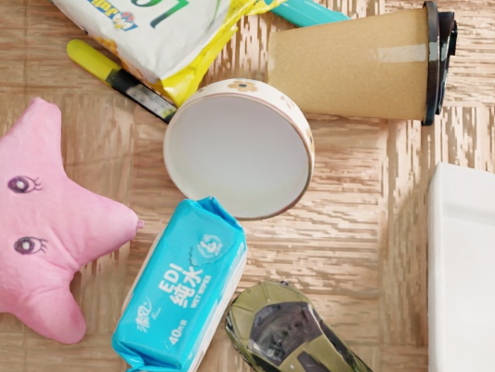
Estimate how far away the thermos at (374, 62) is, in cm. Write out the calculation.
Opposite edges: (268, 45), (449, 65)
Real size across the view ≈ 14.1 cm
Apparent size = sqrt((449 - 268)^2 + (65 - 45)^2) = 182 px
Focal length ≈ 850 px
Distance from the camera = focal length * real size / apparent size = 850 * 14.1 / 182 = 65.9 cm
